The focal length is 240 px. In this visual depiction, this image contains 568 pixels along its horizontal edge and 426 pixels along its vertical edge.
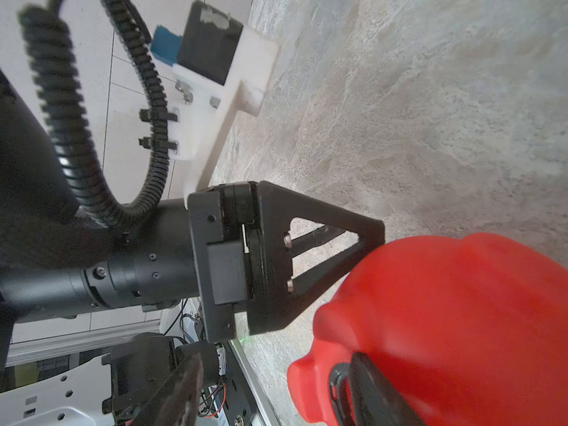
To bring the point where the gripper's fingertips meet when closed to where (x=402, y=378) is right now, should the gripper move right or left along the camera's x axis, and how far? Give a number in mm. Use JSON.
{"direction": "right", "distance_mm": 43}

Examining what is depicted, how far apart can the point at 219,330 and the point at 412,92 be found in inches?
8.06

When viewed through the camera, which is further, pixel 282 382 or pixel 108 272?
pixel 282 382

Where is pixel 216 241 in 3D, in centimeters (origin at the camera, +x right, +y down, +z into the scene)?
(-3.0, 1.2, 10.3)

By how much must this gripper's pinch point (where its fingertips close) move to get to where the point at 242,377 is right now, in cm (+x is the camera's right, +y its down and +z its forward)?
(-5.5, 15.9, 22.9)

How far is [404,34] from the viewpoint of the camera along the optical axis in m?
0.200

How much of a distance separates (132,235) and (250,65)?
0.103m

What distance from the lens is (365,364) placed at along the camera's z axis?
3.20 inches

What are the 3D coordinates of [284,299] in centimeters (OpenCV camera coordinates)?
(0.0, 4.0, 11.5)

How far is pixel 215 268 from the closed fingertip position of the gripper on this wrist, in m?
0.044

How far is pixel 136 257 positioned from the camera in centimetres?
12.0

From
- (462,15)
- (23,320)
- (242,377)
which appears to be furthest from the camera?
(242,377)

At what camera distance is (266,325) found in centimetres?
11.4

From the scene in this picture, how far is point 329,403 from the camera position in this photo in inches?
4.03

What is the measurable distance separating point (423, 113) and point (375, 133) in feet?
0.122

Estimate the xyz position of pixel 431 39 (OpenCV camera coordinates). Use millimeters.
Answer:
(106, -117, 185)

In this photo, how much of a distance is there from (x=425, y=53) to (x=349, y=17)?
0.312 ft

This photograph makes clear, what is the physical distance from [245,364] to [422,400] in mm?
308

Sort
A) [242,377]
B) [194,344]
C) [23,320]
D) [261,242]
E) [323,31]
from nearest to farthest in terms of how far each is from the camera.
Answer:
[261,242]
[23,320]
[323,31]
[242,377]
[194,344]

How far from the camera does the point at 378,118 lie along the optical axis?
0.211 meters

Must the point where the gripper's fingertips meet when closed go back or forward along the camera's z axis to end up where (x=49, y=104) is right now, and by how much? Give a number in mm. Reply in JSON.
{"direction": "back", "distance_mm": 22}

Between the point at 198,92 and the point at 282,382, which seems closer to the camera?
the point at 198,92

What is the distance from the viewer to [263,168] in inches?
13.27

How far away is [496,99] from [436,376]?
157 mm

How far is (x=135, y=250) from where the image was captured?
12.0cm

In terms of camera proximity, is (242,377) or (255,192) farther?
(242,377)

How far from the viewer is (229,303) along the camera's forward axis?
0.108 meters
